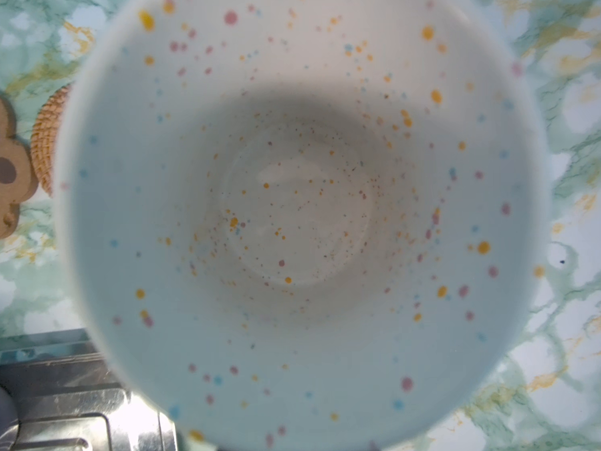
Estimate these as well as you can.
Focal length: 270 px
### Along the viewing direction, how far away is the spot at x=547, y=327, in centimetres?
The depth is 23.2 cm.

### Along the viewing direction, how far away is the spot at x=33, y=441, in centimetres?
The depth is 24.1 cm.

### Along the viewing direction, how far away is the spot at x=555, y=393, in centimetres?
The depth is 23.6 cm.

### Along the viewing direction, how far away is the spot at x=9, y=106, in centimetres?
The depth is 22.0 cm.

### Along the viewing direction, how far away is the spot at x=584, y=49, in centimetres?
The depth is 21.7 cm.

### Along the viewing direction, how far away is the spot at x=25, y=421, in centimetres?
The depth is 24.0 cm.

